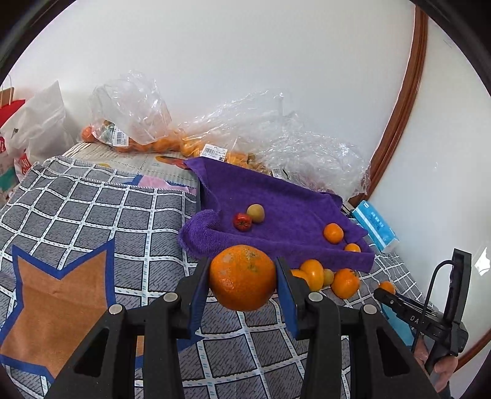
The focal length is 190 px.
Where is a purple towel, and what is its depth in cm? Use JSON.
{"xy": [297, 212], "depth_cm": 36.9}
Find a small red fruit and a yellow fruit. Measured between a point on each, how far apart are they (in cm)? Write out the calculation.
Small red fruit: pixel (242, 222), depth ~ 24.4 cm
Yellow fruit: pixel (254, 211), depth ~ 26.9 cm
Offset in the image plane ~ 2.3 cm
Depth offset = 26.9 - 24.4 = 2.5 cm
Total distance = sqrt(offset in the image plane**2 + depth offset**2) = sqrt(2.3**2 + 2.5**2) = 3.4 cm
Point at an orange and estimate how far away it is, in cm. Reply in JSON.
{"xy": [242, 273], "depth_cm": 9.6}
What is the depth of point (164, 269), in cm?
15.6
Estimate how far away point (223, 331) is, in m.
0.133
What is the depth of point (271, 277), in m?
0.101
